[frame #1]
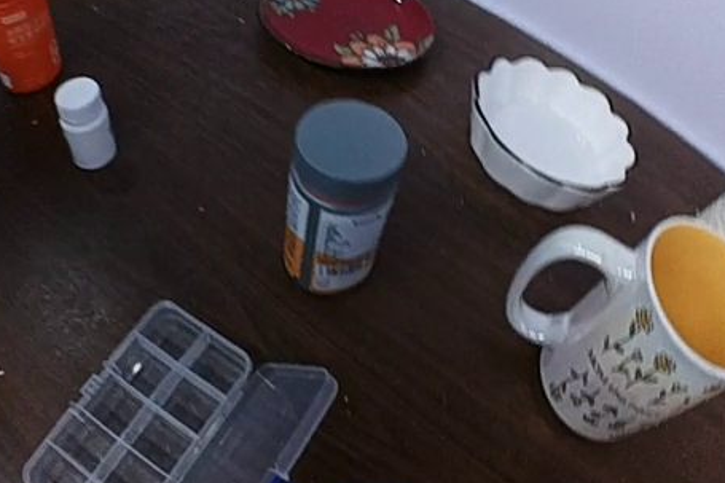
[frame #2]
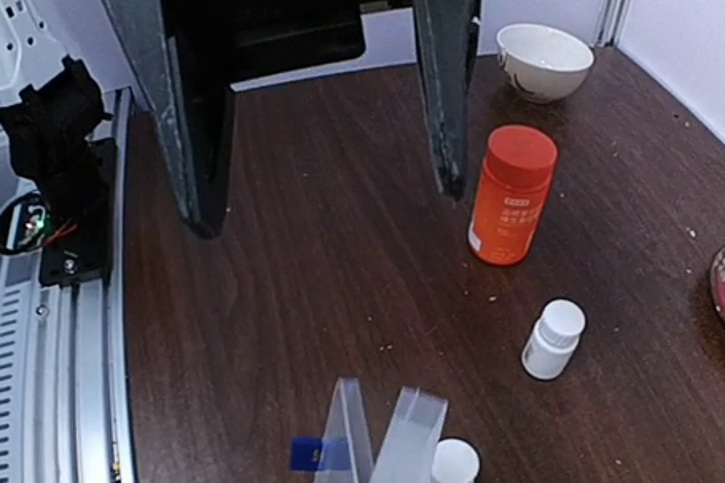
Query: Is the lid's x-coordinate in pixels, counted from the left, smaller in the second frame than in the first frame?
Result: no
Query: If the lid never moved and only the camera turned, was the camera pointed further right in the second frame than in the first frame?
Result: no
